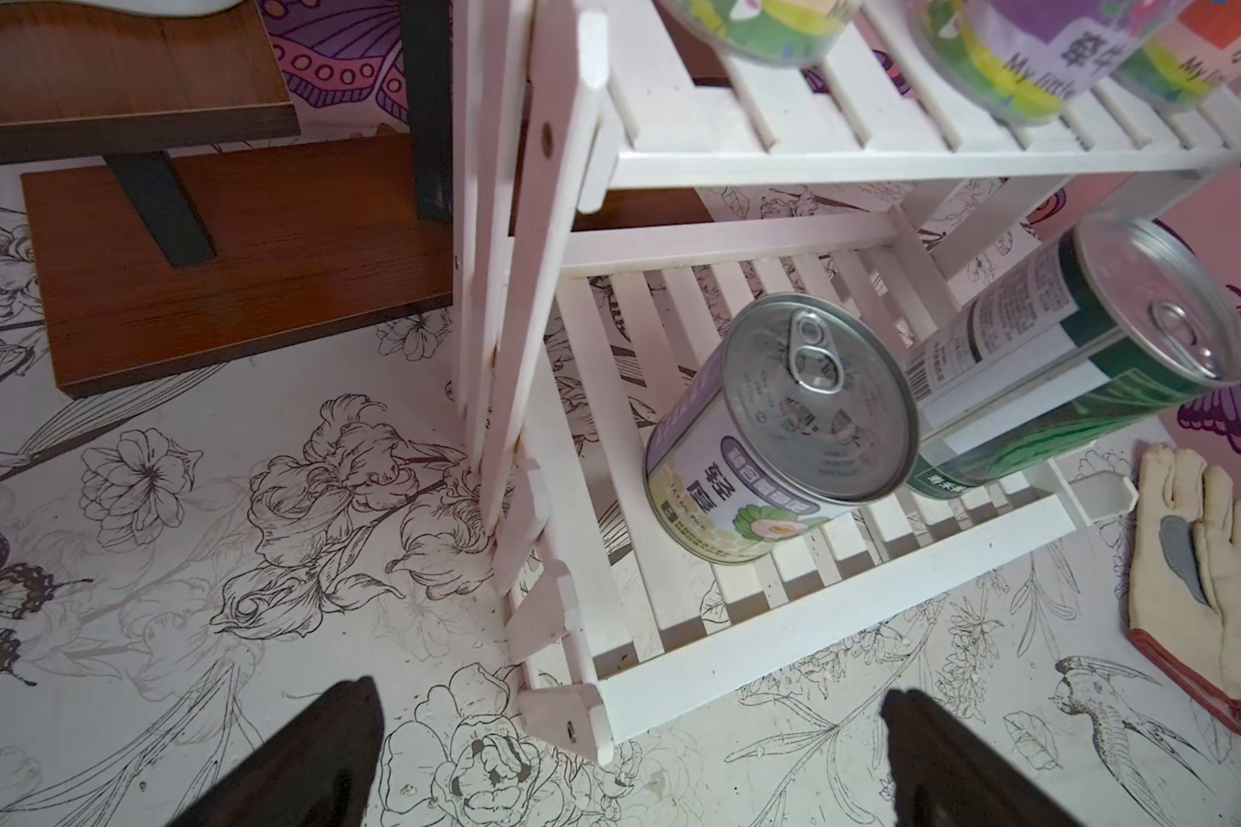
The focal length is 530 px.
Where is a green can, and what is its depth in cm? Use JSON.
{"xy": [1102, 334], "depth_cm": 18.3}
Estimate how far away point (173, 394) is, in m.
0.32
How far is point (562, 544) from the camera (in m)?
0.21
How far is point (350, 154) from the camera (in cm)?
40.2
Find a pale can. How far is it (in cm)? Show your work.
Pixel: (780, 443)
Edges: (726, 334), (818, 525)
Size in the image = sqrt((818 - 726)**2 + (525 - 334)**2) = 212 px
Physical size ~ 6.6 cm
Depth = focal length * physical size / size in the image = 530 * 6.6 / 212 = 16.5 cm
